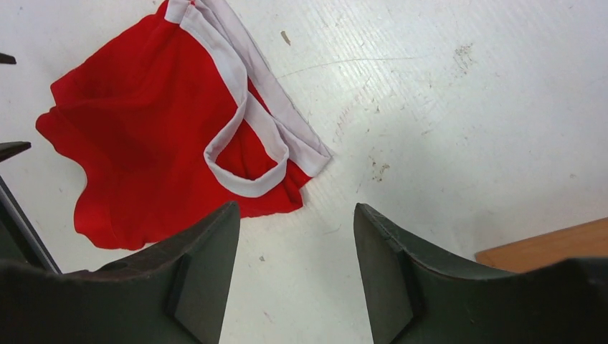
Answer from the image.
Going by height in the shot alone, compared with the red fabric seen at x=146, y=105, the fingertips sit lower.
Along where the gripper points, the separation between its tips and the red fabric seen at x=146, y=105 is 13 cm.
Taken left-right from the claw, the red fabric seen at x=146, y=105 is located 13 cm left.
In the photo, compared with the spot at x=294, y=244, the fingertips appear higher.
